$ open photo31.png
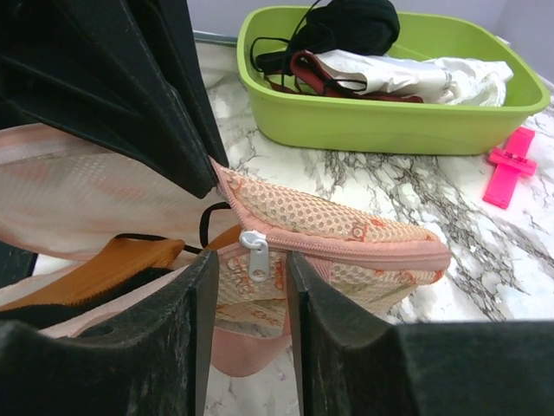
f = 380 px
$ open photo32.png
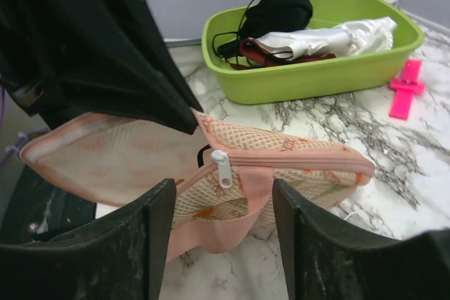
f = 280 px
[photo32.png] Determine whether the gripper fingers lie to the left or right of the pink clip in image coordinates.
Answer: left
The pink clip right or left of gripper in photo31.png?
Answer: right
